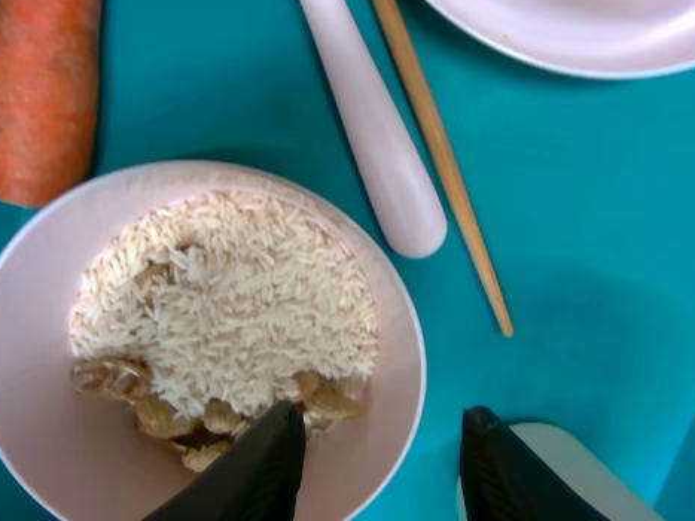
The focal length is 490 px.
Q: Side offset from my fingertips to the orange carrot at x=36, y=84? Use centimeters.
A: left by 9.4 centimeters
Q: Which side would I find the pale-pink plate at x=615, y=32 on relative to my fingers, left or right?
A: right
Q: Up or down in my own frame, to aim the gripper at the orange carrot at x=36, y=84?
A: up
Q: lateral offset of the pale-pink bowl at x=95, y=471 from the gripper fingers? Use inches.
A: left by 3.4 inches
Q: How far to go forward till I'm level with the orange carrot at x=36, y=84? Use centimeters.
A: roughly 6.6 centimeters
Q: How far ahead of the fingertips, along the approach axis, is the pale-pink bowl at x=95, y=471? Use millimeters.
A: roughly 32 millimeters
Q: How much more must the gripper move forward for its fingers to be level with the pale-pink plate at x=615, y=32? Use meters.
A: roughly 0.101 meters
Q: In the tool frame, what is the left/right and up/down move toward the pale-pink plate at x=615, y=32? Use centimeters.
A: right by 7.6 centimeters and up by 6.9 centimeters
